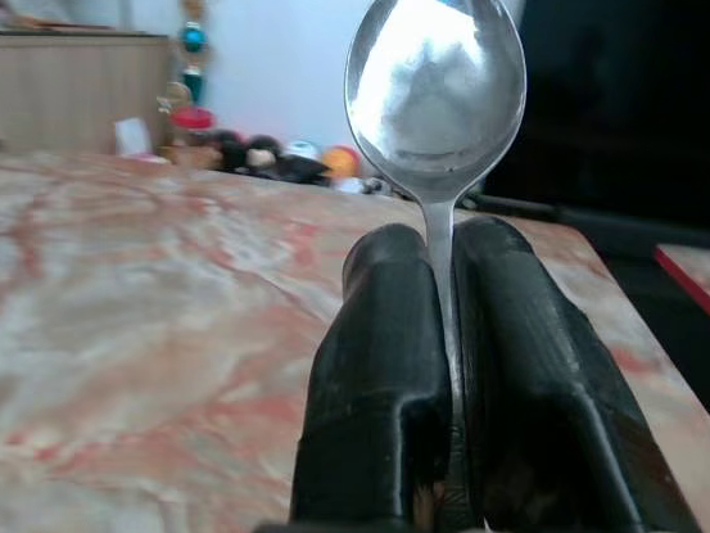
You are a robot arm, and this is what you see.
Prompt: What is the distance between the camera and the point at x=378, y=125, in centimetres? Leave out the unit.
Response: 11.6

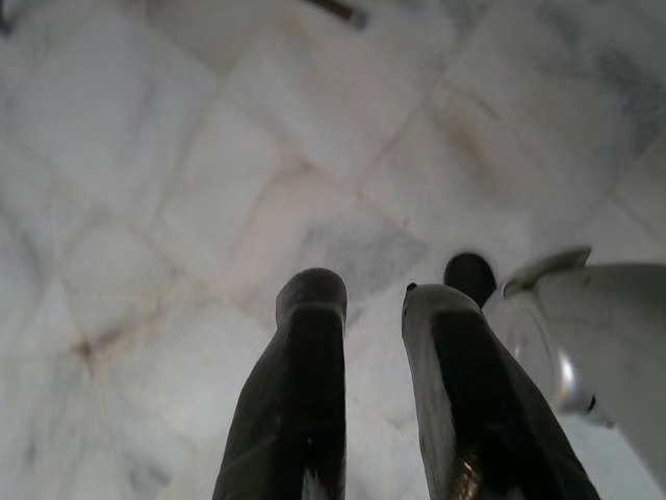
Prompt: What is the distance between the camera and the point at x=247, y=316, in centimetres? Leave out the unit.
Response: 66.5

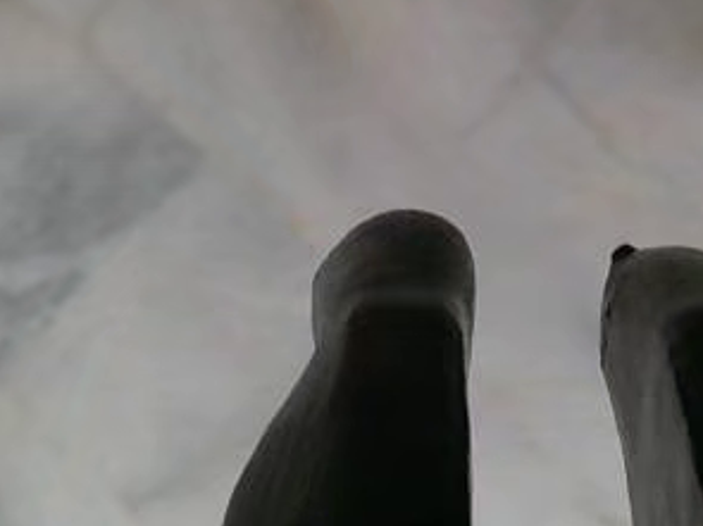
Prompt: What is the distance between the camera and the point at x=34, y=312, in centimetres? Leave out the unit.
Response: 77.2

